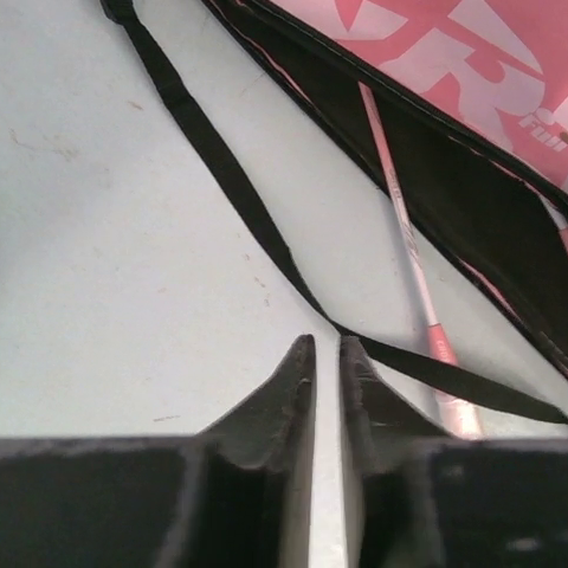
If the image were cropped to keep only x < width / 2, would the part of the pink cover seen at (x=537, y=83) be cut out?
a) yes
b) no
a

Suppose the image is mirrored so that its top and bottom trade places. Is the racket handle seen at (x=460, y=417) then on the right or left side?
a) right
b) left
a

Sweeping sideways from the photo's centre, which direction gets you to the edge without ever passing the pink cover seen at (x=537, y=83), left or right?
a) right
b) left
b

